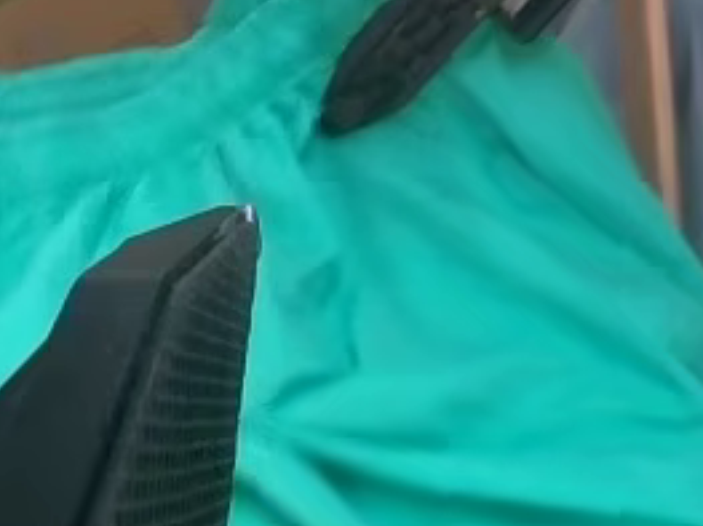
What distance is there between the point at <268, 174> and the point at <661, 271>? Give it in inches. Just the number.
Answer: 5.1
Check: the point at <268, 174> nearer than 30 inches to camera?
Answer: Yes
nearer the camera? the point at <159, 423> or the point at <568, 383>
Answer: point at <159, 423>
